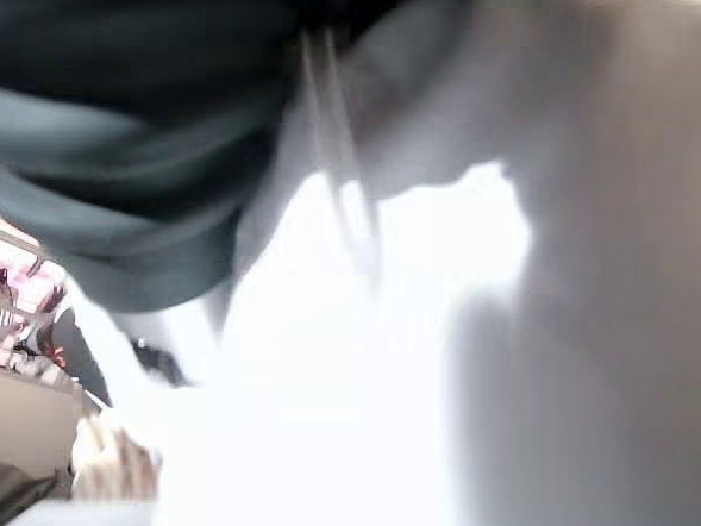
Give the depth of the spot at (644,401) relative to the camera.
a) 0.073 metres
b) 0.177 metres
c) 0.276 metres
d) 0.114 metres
a)
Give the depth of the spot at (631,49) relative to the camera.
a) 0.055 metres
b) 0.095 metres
b)
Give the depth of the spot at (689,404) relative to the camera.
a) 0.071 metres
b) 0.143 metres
a)
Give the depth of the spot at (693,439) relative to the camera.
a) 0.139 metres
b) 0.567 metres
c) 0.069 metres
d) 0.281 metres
c)
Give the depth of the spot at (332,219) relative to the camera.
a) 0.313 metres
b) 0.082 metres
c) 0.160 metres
b)
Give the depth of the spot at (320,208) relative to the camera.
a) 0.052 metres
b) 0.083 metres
b)
